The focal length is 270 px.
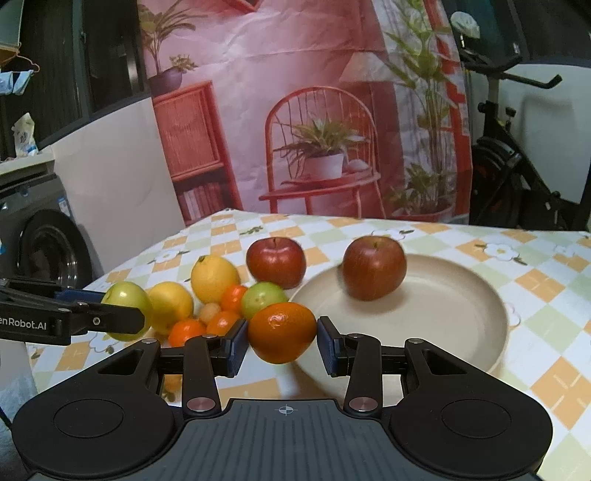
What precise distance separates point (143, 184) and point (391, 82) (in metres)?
1.13

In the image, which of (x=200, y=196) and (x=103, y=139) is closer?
(x=200, y=196)

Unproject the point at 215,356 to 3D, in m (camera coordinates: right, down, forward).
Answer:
(-0.025, 0.036, 0.096)

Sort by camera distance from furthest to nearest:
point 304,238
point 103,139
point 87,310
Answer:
point 103,139, point 304,238, point 87,310

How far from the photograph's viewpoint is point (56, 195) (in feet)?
3.10

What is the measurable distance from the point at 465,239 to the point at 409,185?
75.1 cm

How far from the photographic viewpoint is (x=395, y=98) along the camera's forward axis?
846 mm

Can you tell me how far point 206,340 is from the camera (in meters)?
0.10

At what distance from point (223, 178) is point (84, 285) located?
0.83 meters

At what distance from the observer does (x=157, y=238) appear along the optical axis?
3.984 ft

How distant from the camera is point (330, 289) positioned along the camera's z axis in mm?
283

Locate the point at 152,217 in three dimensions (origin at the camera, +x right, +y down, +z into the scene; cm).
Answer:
(-60.8, -19.0, 117.4)

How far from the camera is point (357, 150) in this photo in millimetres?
914

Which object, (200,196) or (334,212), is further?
(334,212)

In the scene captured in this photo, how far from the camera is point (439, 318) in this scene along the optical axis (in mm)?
216

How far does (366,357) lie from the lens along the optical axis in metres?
0.08

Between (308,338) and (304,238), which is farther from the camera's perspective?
(304,238)

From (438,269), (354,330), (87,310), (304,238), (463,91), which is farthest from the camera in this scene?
(463,91)

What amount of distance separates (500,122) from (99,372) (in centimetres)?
138.9

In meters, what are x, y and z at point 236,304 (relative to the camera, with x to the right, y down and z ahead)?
(-0.046, 0.045, 0.267)

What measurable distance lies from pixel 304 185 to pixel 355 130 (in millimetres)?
276

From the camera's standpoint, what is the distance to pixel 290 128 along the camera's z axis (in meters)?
0.85

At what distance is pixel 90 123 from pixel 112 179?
31.8 cm
